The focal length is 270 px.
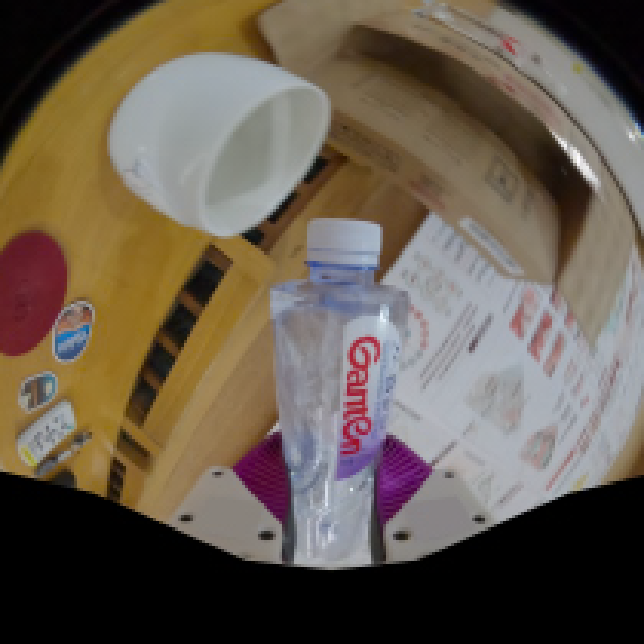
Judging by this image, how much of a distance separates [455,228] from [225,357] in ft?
1.07

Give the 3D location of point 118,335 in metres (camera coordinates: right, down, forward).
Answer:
(-0.213, 0.013, 0.218)

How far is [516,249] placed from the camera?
0.585ft

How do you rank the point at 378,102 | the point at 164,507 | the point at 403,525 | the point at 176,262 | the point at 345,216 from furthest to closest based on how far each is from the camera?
the point at 164,507, the point at 345,216, the point at 176,262, the point at 378,102, the point at 403,525

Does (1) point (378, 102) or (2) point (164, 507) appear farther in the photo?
(2) point (164, 507)

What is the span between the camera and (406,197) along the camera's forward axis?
13.55 inches

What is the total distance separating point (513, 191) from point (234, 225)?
22.7 centimetres

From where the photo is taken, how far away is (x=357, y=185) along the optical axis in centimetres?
34.5

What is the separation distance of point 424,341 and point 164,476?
50.9 centimetres

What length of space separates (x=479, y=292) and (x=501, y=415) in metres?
0.20

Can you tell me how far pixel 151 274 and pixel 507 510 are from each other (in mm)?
746

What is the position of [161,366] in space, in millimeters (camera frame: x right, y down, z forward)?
(-262, 70, 375)

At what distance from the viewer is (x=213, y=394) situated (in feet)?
1.18

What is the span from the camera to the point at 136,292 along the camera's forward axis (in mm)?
214

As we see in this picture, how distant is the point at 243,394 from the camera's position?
0.36 m

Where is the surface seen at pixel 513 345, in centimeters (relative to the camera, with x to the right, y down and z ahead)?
(28.8, 3.3, 32.8)

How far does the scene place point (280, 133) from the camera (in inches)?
4.74

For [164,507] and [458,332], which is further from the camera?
[164,507]

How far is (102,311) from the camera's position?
175mm

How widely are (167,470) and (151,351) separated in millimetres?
224

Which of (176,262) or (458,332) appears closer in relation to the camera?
(176,262)

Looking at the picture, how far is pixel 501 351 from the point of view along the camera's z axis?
328 mm

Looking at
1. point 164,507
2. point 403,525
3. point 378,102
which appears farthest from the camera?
point 164,507
